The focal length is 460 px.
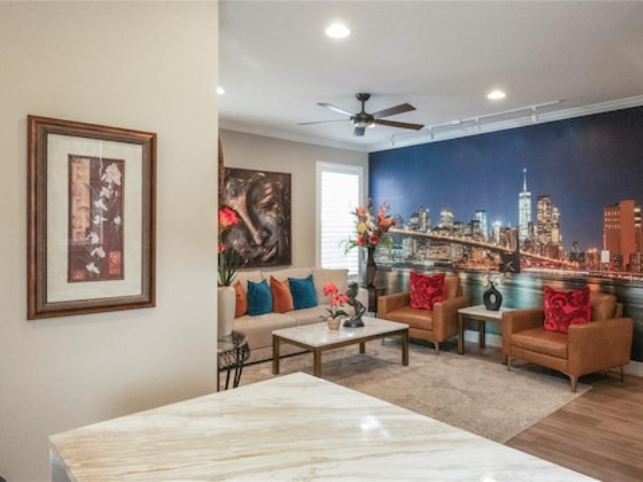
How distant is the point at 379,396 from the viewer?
3.91m

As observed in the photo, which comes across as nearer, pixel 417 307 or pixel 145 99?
pixel 145 99

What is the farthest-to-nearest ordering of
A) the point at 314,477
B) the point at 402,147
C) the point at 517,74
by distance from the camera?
the point at 402,147 → the point at 517,74 → the point at 314,477

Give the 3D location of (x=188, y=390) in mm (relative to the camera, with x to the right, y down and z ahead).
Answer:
(-602, 683, 2169)

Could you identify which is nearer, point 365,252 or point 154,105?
point 154,105

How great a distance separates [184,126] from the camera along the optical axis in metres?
2.12

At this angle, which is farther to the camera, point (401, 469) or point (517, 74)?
point (517, 74)

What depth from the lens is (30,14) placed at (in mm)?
1746

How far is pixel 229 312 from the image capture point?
2472 millimetres

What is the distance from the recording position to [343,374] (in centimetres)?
457

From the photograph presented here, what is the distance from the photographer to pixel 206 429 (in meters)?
1.22

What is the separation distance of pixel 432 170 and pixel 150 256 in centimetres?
503

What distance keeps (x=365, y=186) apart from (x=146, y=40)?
5.47m

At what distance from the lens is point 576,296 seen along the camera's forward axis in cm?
435

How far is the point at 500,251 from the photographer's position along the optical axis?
18.3ft

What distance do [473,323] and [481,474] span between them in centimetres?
514

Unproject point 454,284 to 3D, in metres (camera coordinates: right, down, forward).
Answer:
(1.73, 0.56, 5.80)

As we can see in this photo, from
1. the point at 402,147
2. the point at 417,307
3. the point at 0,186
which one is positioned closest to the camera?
the point at 0,186

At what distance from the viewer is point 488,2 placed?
8.40 feet

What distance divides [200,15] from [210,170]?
2.32 feet

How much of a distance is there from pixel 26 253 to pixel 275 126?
4.42 meters

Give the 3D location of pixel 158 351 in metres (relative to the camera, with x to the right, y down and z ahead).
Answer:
(-0.70, 0.48, 2.08)

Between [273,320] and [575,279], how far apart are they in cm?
335
